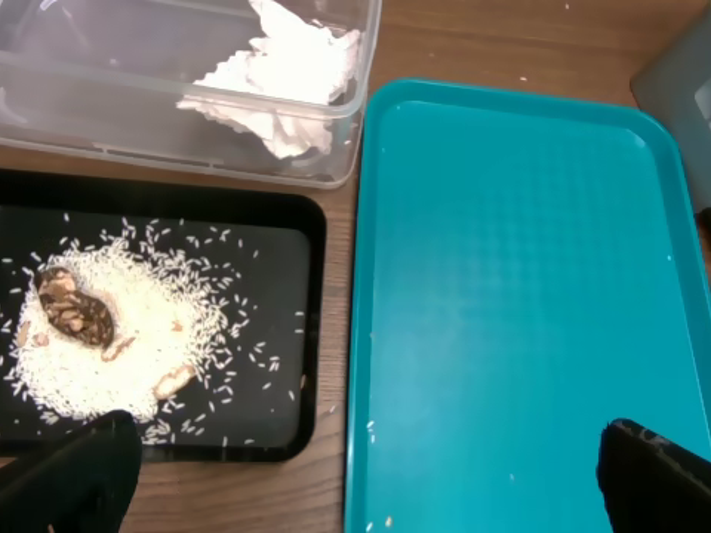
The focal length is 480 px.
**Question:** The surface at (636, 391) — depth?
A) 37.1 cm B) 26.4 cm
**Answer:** A

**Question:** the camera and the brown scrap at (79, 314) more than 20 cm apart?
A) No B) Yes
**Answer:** B

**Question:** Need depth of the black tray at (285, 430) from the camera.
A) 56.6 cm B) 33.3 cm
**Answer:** B

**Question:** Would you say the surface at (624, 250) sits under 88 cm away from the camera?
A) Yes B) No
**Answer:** A

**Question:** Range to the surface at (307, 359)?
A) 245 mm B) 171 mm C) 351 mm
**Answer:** C

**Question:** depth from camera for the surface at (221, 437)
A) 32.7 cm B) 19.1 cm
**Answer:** A

